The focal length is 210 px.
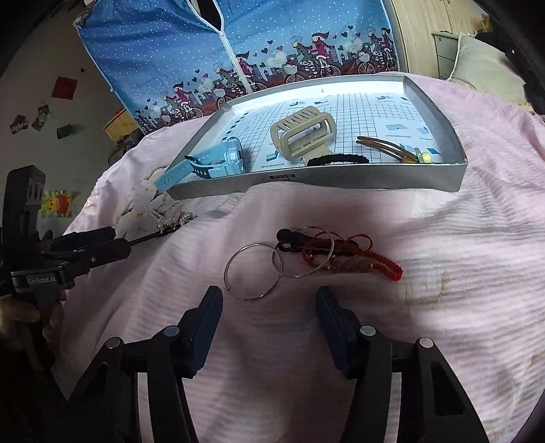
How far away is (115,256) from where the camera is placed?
14.4 centimetres

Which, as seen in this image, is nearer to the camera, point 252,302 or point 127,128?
point 252,302

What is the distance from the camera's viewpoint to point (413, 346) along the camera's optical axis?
0.202ft

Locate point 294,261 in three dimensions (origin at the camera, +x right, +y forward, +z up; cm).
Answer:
(1.7, 14.1, -1.6)

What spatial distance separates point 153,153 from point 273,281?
45.6 cm

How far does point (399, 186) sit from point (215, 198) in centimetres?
18.6

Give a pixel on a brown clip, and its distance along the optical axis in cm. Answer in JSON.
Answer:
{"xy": [385, 145], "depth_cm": 17.0}

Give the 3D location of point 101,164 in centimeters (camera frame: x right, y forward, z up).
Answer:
(-182.3, 163.4, 79.3)

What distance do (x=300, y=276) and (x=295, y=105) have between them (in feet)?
0.964

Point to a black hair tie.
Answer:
[337, 158]

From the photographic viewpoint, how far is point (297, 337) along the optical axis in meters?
0.104

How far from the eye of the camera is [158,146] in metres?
0.437

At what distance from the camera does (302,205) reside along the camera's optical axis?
16.0 cm

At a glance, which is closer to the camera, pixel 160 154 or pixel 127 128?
pixel 160 154

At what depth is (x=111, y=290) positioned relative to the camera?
0.579ft

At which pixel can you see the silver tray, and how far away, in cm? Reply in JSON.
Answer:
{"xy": [341, 179], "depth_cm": 15.5}

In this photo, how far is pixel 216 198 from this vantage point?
0.226m

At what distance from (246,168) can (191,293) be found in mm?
160

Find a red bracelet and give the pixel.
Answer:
(358, 264)

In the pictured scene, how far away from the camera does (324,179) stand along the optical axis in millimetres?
161

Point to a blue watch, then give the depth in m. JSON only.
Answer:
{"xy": [218, 160], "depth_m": 0.217}

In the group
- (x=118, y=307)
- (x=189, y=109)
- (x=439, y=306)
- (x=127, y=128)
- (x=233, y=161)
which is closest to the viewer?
(x=439, y=306)
